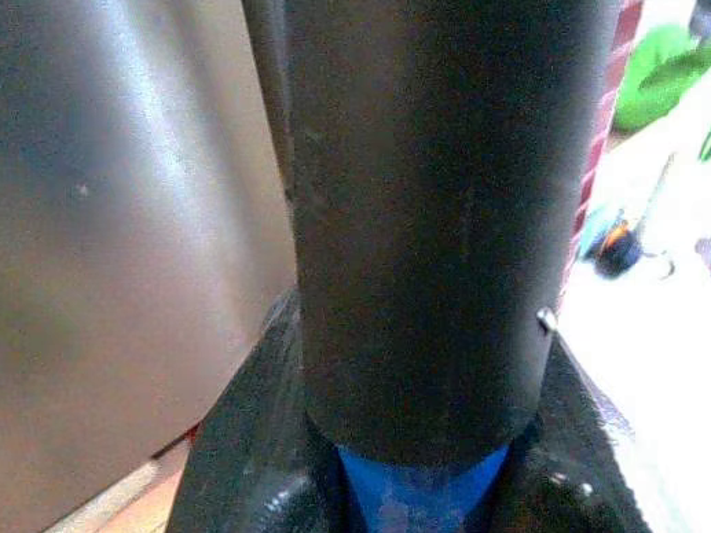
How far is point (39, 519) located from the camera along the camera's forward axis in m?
0.78

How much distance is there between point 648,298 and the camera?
1082mm

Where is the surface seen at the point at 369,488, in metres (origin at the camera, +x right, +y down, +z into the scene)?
(0.002, 0.025, 0.063)

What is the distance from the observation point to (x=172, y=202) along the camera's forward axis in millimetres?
682

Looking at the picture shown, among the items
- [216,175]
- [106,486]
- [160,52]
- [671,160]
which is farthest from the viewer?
[671,160]

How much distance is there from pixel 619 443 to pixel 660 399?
100.7 centimetres

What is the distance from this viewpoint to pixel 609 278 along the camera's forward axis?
112.9cm

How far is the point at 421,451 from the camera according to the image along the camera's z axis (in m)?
0.06

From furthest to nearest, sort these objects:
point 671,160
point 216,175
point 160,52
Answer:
point 671,160, point 216,175, point 160,52

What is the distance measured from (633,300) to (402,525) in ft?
3.77

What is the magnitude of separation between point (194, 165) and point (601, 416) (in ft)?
2.20

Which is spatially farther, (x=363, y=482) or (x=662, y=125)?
(x=662, y=125)

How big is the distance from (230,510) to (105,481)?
902mm

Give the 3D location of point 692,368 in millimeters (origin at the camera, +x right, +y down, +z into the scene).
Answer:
(580, 176, 962)

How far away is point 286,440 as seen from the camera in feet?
0.20

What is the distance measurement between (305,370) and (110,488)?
92.9cm

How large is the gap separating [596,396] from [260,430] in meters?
0.04

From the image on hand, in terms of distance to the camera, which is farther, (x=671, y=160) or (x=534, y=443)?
(x=671, y=160)

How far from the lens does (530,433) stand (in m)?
0.06

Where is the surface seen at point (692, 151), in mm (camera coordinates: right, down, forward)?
(617, -210, 1016)

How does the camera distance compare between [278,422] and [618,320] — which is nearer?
[278,422]

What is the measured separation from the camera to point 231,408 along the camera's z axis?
6.7cm

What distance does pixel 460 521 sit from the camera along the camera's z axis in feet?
0.21
